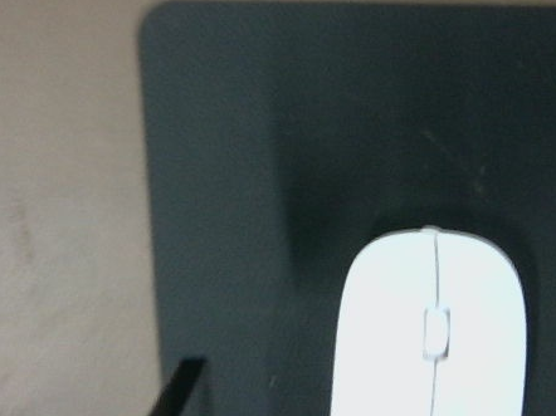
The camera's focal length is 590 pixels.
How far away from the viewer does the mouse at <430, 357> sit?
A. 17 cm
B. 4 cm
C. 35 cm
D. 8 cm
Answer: A
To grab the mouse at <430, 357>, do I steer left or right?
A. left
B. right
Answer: B
